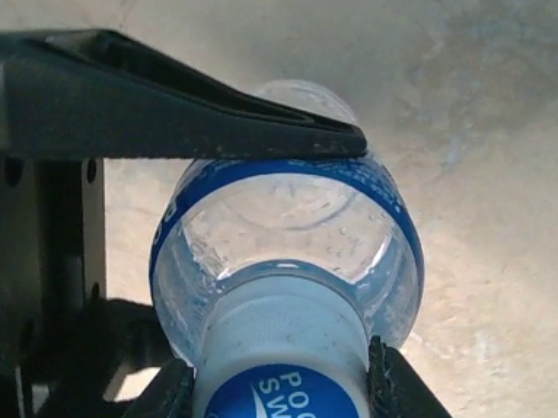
Operator question: how far should I jog the arm left/right and up/down to center on the bottle near (286, 261), in mm? Reply in plain English.
The sideways and vertical offset from the gripper's axis to the bottle near (286, 261) is 0 millimeters right and 8 millimeters up.
How far forward must the end effector still travel before its fingertips draw even with the bottle near (286, 261), in mm? Reply in plain English.
The forward offset of the bottle near (286, 261) from the gripper's fingertips along the tool axis is 24 millimeters.
